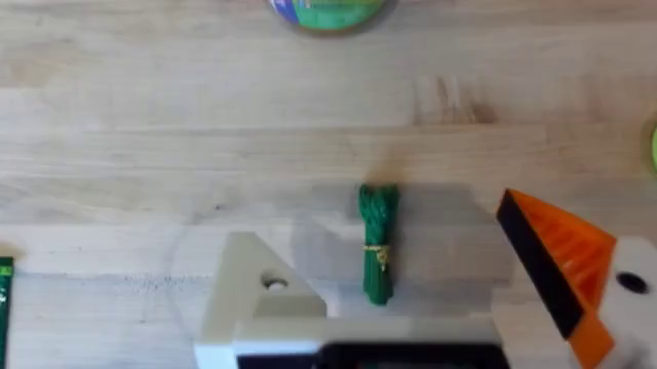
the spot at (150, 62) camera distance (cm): 36.4
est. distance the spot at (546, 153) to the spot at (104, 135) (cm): 40.6
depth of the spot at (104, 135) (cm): 35.9
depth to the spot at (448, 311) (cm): 31.8
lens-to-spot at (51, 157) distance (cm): 36.2
